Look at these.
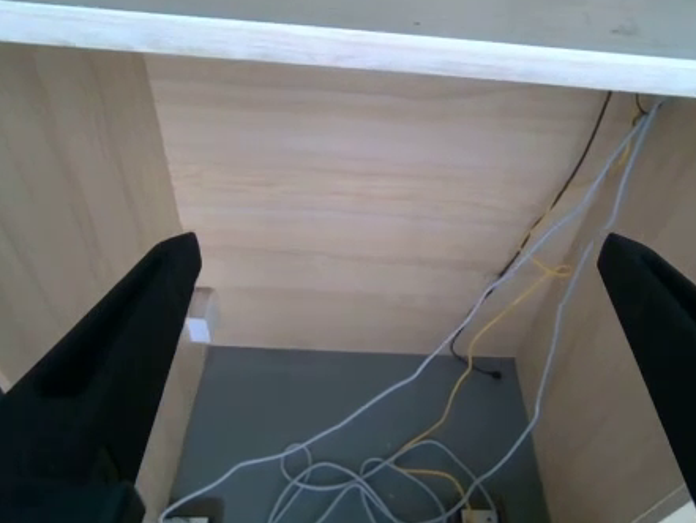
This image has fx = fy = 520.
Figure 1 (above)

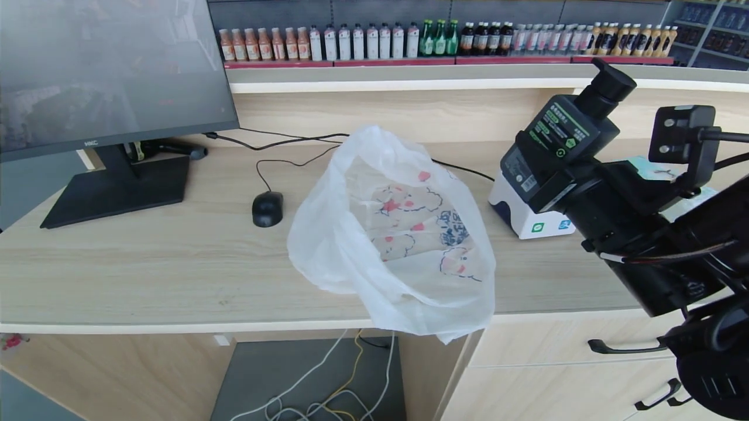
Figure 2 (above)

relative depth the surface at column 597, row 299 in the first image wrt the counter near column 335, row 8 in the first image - 584mm
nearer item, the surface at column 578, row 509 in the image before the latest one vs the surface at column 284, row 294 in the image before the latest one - the surface at column 578, row 509 in the image before the latest one
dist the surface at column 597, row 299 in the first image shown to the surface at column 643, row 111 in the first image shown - 303mm
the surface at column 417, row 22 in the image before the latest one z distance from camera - 265mm
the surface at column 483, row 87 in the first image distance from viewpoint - 743mm
